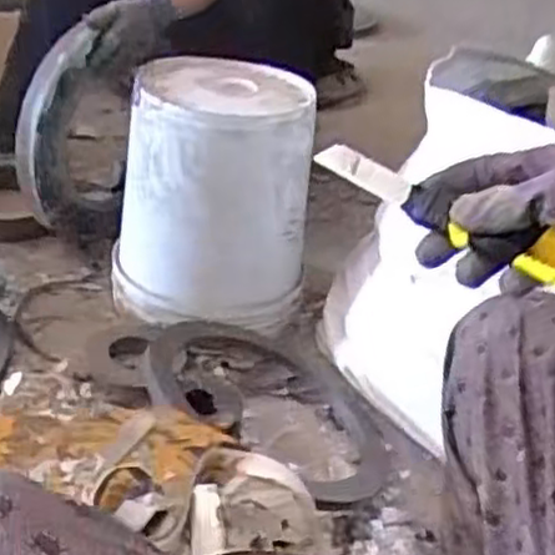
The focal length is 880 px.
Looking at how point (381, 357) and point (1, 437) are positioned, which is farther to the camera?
point (381, 357)

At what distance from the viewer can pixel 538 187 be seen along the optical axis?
19.40 inches

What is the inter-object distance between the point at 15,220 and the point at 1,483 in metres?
1.284

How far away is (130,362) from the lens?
1.287 meters

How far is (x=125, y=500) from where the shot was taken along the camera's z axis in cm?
68.3

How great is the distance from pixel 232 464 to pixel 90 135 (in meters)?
1.448

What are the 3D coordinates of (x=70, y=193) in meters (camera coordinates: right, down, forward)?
(-0.367, -0.148, 1.544)

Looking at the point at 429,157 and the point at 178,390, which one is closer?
the point at 178,390

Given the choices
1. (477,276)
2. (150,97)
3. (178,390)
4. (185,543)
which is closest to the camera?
(477,276)

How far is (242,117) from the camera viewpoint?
1.189m

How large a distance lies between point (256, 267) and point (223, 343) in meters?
0.162

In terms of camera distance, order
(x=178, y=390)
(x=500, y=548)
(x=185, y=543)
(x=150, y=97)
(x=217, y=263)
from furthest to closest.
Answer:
1. (x=217, y=263)
2. (x=150, y=97)
3. (x=178, y=390)
4. (x=185, y=543)
5. (x=500, y=548)

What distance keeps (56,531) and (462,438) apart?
407 millimetres

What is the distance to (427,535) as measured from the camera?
42.75 inches

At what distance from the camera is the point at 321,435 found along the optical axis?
1226 mm

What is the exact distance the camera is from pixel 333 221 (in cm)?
164.1

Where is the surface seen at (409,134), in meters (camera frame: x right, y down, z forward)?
(0.375, -0.407, 2.544)

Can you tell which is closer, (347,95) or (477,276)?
(477,276)

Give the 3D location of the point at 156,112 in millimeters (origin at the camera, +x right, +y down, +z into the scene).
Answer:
(-166, -226, 1207)

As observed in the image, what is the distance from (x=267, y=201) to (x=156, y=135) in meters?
0.199

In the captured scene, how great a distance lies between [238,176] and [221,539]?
0.672 metres

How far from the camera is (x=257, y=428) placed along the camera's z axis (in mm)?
1218

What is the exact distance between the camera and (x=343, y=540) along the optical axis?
1.064 metres
